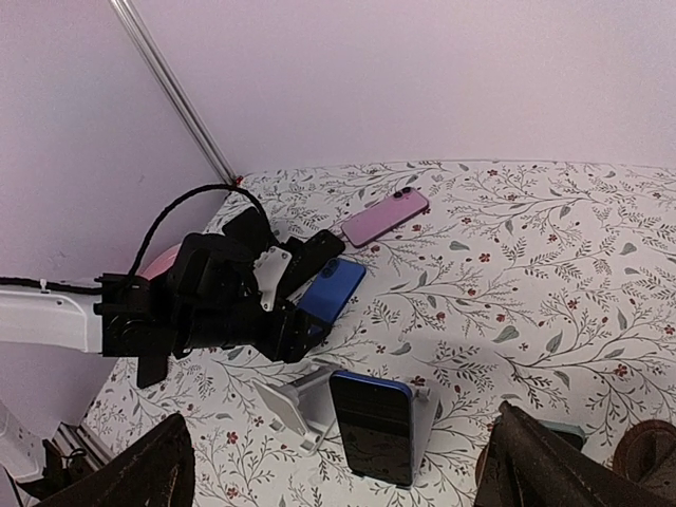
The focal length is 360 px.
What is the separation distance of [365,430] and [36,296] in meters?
0.322

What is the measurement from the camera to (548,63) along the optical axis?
0.434 metres

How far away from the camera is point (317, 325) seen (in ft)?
1.471

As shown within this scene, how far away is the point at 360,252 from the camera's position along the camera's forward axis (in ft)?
1.871

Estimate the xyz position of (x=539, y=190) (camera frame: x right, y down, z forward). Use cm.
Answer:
(32.6, -9.9, 52.0)

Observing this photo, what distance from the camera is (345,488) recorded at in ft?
1.104

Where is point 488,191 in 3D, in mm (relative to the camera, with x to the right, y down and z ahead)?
(248, -99, 559)

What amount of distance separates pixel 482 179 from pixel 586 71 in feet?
0.863

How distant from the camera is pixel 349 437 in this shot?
0.995ft

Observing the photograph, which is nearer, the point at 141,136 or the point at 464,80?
the point at 464,80

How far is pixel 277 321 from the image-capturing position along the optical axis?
0.411m

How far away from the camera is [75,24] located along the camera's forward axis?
50.0 cm

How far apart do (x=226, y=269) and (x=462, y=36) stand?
1.558 feet

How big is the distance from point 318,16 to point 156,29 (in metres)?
0.398

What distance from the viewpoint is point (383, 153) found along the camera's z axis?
70.5cm

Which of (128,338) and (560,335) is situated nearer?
(128,338)

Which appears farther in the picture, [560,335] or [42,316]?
[560,335]

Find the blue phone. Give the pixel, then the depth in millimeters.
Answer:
[333, 288], 526 millimeters
